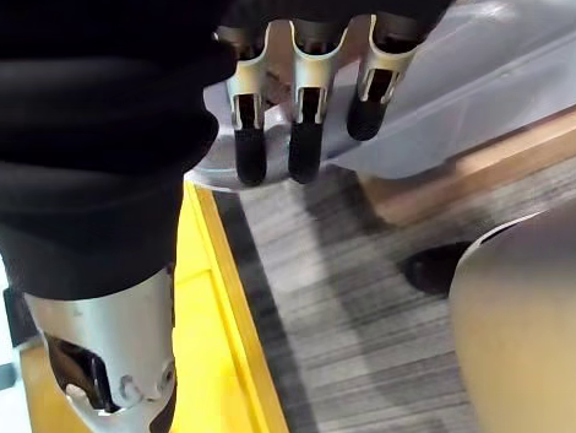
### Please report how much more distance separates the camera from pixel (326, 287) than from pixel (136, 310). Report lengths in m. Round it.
0.58

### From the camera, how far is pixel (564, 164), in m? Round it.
0.54

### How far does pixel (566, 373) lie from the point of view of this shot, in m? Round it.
0.10

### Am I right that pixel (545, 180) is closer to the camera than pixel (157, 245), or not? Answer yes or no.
No.

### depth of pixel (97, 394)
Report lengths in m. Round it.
0.06

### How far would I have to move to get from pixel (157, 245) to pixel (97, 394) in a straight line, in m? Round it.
0.03

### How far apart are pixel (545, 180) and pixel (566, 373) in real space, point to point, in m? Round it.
0.53

